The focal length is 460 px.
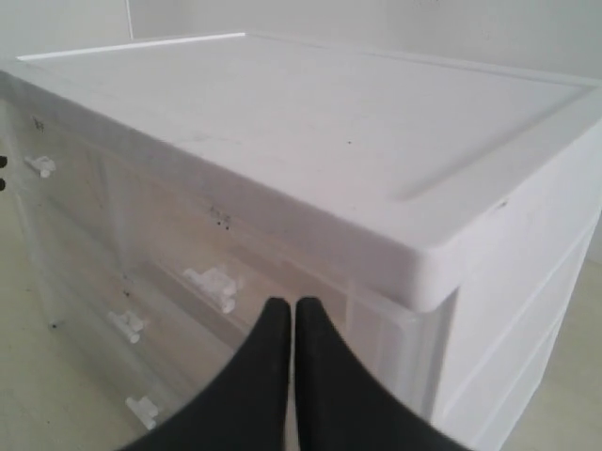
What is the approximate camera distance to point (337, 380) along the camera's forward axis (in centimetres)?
7.9

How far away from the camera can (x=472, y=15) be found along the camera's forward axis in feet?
1.57

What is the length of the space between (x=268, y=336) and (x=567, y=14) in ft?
1.50

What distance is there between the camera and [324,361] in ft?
0.28

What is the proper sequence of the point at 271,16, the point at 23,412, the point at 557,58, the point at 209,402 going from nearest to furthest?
the point at 209,402, the point at 23,412, the point at 557,58, the point at 271,16

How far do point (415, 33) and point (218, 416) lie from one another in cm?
52.9

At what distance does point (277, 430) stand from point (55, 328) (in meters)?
0.36

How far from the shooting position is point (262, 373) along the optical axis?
80mm

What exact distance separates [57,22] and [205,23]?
0.26m

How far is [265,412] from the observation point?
0.07 metres

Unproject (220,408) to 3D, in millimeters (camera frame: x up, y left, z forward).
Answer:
(-30, 12, 69)

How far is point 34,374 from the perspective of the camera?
1.094 ft

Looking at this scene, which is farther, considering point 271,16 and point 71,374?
point 271,16

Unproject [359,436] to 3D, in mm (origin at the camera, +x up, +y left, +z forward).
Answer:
(-30, -8, 62)

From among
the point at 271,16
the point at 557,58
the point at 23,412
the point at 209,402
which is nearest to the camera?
the point at 209,402

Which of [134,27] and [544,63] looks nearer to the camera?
[544,63]

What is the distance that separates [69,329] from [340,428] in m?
0.34

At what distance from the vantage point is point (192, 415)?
6.7 cm

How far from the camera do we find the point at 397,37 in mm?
540

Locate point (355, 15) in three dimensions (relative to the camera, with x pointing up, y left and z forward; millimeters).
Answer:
(233, -67, 566)

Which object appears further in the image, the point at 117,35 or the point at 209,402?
the point at 117,35

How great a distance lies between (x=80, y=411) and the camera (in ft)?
1.01
